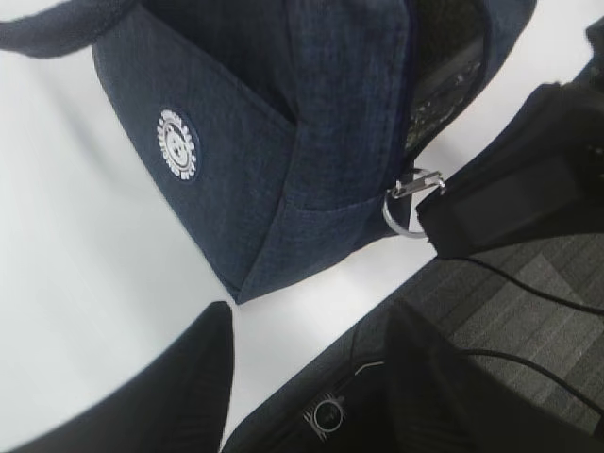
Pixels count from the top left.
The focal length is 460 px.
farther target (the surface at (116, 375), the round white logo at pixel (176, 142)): The surface at (116, 375)
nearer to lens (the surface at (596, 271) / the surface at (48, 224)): The surface at (48, 224)
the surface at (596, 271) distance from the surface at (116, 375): 1381 millimeters
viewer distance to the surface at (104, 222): 308 millimeters
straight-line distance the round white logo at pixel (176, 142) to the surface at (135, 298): 116 millimeters
